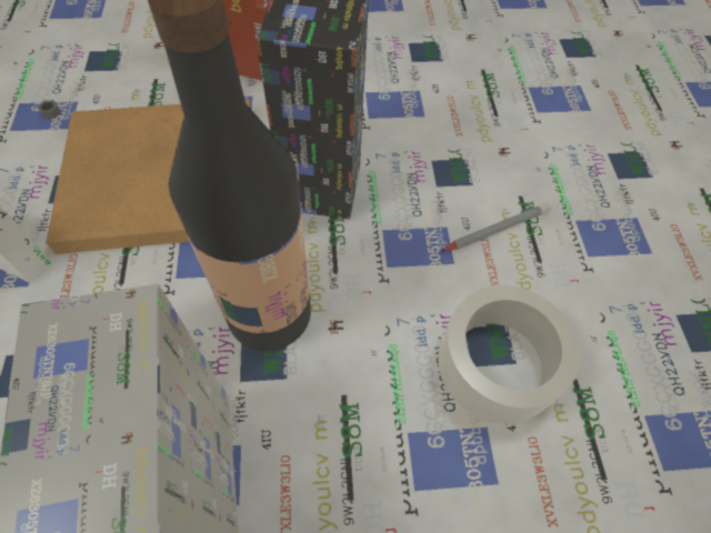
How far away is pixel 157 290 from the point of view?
262 mm

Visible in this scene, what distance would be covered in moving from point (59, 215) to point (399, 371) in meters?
0.349

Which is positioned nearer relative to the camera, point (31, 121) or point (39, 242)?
point (39, 242)

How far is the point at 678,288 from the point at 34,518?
1.731 ft

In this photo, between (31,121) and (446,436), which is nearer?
(446,436)

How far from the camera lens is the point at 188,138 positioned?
267 millimetres

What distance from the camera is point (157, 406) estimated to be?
0.764ft

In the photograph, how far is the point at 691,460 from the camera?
1.368 ft

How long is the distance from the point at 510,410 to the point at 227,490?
21.3 centimetres

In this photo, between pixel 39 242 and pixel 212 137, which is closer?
pixel 212 137

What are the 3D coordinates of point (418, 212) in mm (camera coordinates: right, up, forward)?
(64, 55, 534)

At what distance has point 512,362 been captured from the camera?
17.90 inches

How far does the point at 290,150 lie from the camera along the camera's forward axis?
1.481ft

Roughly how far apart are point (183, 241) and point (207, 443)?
23.9cm

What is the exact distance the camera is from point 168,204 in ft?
1.654

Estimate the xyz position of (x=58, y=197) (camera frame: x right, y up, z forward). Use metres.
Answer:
(-0.287, 0.067, 0.505)

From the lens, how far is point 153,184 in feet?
1.692
